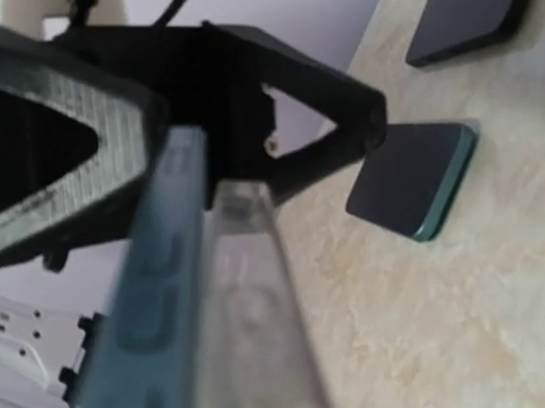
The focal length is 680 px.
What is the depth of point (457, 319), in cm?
31.0
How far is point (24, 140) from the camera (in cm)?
17.3
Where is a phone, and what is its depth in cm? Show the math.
Pixel: (408, 181)
Endpoints: (387, 229), (434, 123)
Size in the image = sqrt((434 - 387)^2 + (229 - 123)^2) = 116 px
True size ≈ 7.0 cm
Distance from the camera = focal length * true size / size in the image = 680 * 7.0 / 116 = 41.0 cm
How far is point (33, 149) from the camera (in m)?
0.18
